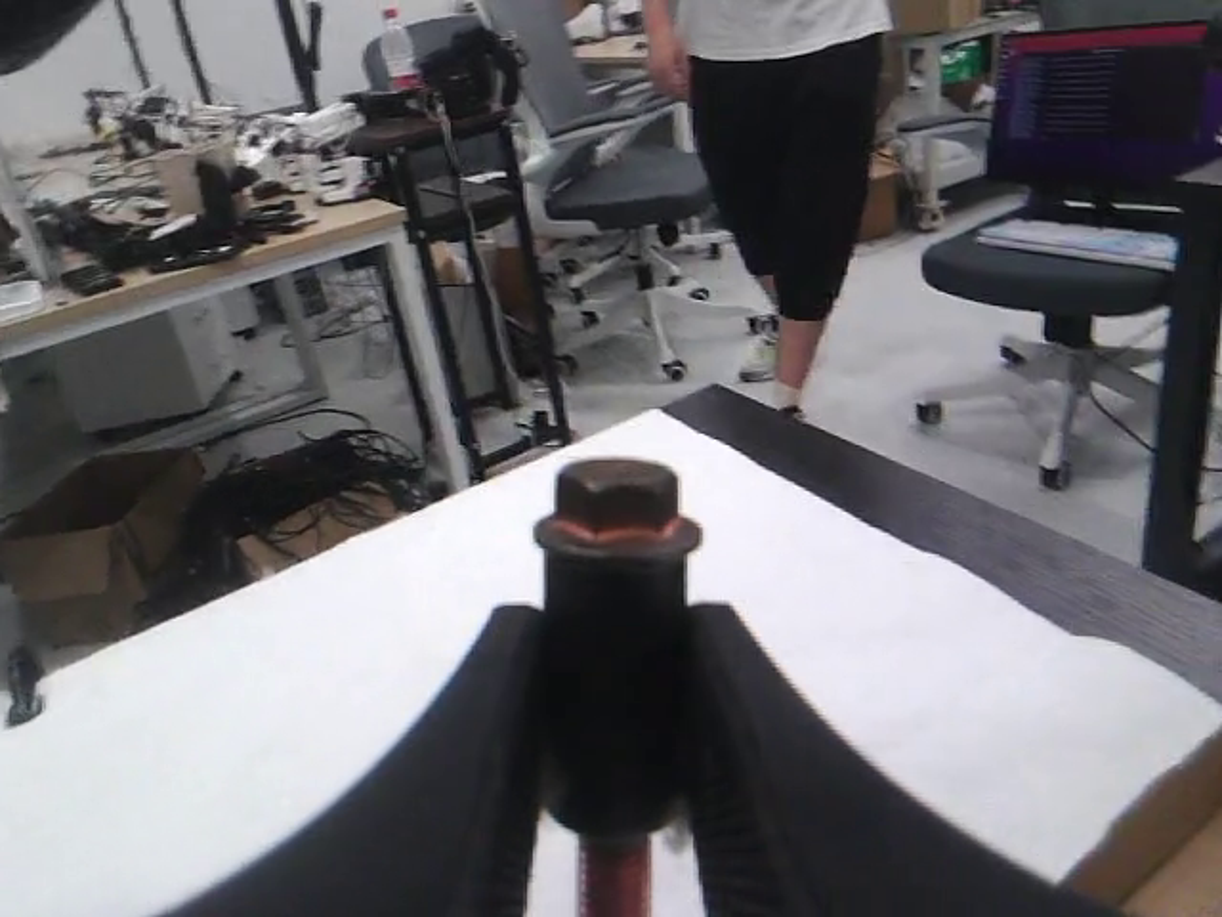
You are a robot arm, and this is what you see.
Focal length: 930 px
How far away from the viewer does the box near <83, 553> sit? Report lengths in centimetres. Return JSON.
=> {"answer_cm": 188.9}
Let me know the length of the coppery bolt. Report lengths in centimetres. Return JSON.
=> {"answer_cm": 1.4}
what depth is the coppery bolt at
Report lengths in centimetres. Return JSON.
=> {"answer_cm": 10.7}
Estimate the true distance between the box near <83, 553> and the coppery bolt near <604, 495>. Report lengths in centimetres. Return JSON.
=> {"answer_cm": 209.1}
